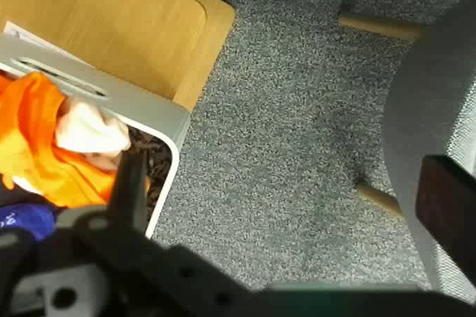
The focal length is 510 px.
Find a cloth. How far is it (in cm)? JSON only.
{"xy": [1, 129], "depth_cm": 44.5}
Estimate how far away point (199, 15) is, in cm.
60.1
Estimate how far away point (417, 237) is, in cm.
55.0
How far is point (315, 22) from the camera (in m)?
1.219
